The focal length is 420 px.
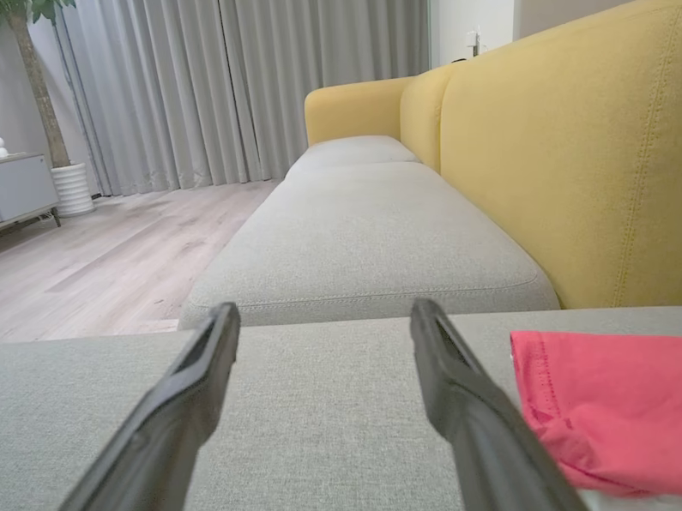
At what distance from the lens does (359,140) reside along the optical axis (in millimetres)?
2465

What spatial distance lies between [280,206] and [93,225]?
7.422 feet

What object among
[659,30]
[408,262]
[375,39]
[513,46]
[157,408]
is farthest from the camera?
[375,39]

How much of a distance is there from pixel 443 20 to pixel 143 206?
2.44 m

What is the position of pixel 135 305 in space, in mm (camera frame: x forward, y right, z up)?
(1435, -721, -175)

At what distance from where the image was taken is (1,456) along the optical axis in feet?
0.89

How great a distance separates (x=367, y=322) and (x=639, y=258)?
33.9 cm

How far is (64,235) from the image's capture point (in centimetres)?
252.4

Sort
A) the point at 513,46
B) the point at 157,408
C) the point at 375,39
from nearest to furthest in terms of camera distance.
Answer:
the point at 157,408 < the point at 513,46 < the point at 375,39

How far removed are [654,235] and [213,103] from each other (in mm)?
3584

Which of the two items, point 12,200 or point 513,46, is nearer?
point 513,46

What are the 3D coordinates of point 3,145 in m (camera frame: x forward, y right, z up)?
(2.530, -2.101, 0.692)

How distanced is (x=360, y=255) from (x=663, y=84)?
405 mm

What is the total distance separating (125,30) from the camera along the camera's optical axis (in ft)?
11.01

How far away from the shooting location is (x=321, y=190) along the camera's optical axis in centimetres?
114.0

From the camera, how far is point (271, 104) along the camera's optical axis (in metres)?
3.55

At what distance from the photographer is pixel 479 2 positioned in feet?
6.62

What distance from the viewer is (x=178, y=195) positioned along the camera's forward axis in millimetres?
3447

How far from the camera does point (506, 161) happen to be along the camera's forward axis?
0.85 m

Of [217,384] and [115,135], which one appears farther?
[115,135]

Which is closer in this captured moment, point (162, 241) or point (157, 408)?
point (157, 408)

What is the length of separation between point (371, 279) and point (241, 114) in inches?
131.24

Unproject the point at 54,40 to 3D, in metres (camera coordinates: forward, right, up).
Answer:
(3.337, -2.311, 1.739)
